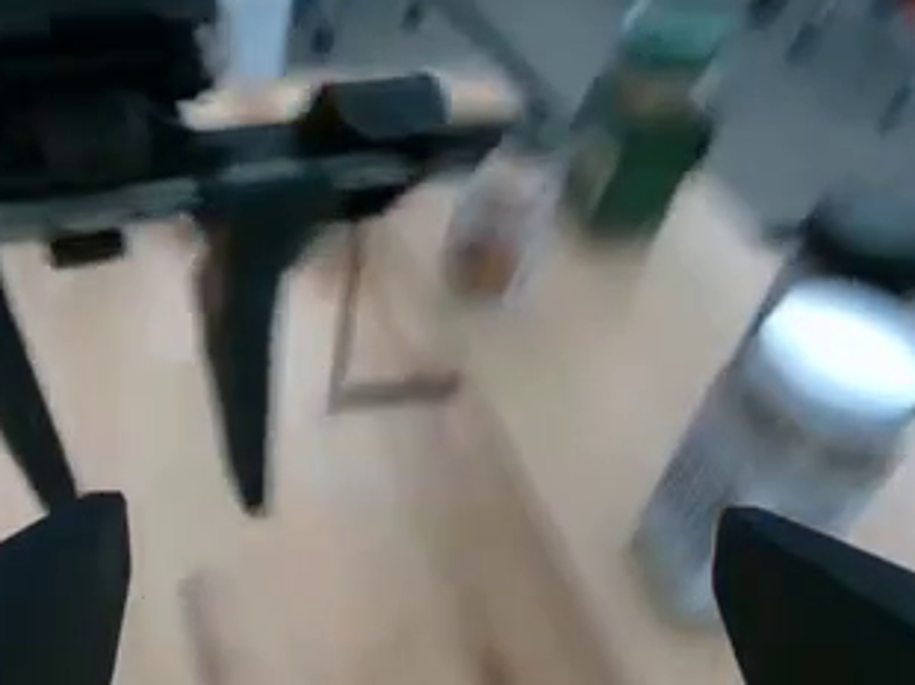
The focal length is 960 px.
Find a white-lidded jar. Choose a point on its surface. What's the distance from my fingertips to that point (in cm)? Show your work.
Where the fingertips would meet: at (429, 543), depth ≈ 10.9 cm
White-lidded jar: at (836, 373), depth ≈ 25.1 cm
Forward = object depth - fingertip depth = 25.1 - 10.9 = 14.2 cm
Right of the fingertips ≈ 12.1 cm
Down from the fingertips ≈ -2.0 cm
Total distance = sqrt(forward^2 + right^2 + down^2) = sqrt(14.2^2 + 12.1^2 + (-2.0)^2) = 18.8 cm
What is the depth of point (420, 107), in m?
0.24
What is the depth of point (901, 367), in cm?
25.6
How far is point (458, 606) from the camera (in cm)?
48.8
